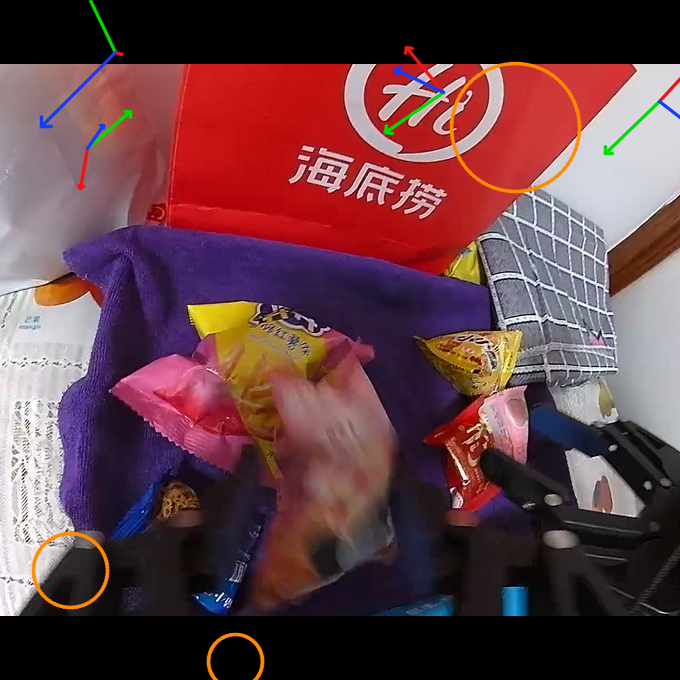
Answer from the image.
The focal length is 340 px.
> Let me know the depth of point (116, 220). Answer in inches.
6.5
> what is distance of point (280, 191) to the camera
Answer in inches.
7.0
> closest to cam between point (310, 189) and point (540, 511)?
point (540, 511)
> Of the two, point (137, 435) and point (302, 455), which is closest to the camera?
point (302, 455)
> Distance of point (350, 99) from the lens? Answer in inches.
5.2
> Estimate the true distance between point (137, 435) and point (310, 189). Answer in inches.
6.2
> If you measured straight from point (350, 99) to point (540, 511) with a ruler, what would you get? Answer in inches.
8.1
